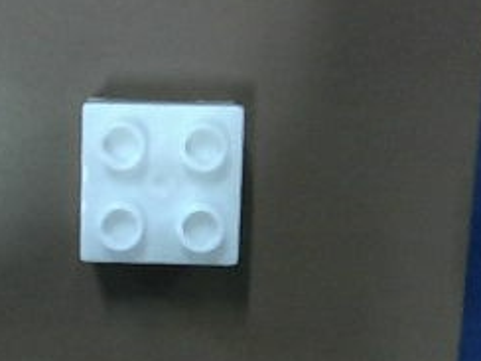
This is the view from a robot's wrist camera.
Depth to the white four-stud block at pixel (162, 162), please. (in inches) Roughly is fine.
7

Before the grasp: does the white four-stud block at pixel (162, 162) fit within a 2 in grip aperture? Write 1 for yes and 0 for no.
1

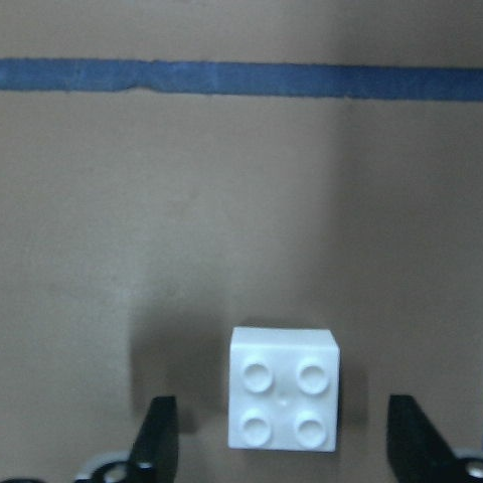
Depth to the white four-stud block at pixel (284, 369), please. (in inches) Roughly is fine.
5

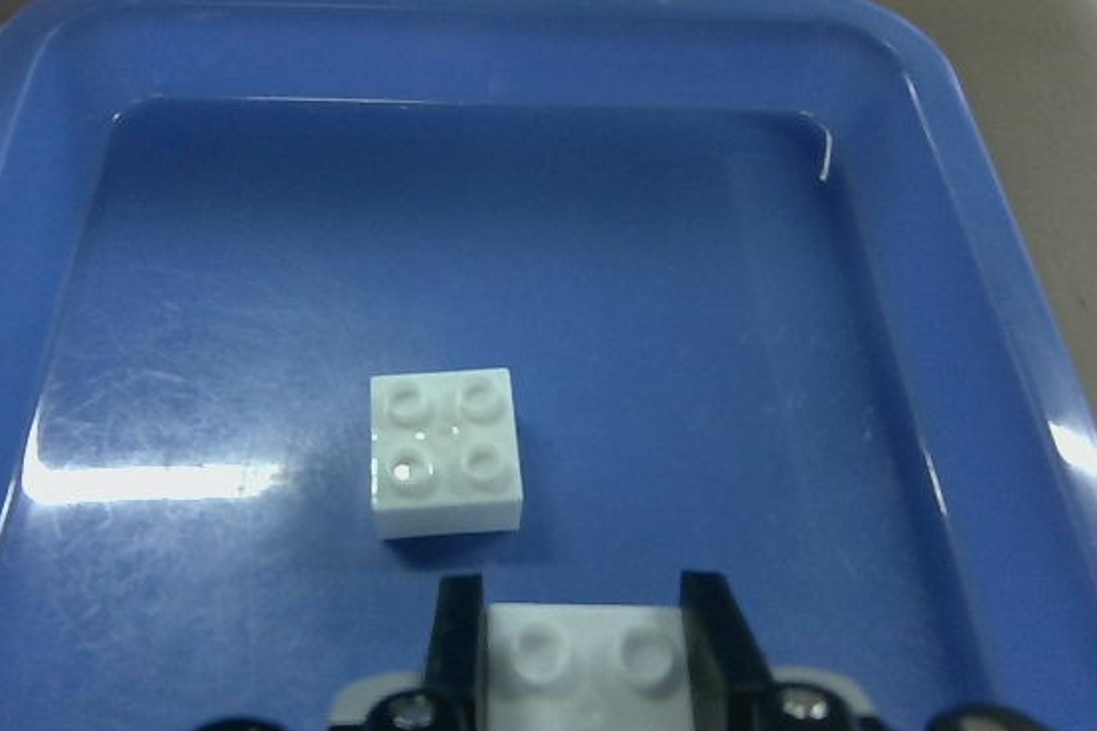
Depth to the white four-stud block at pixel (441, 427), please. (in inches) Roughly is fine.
8

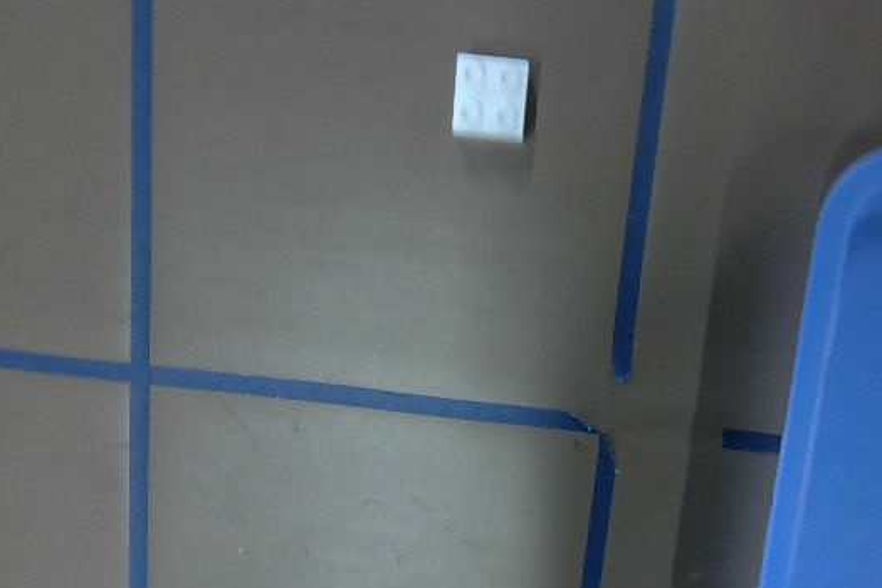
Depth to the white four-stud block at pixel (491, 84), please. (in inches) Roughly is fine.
14

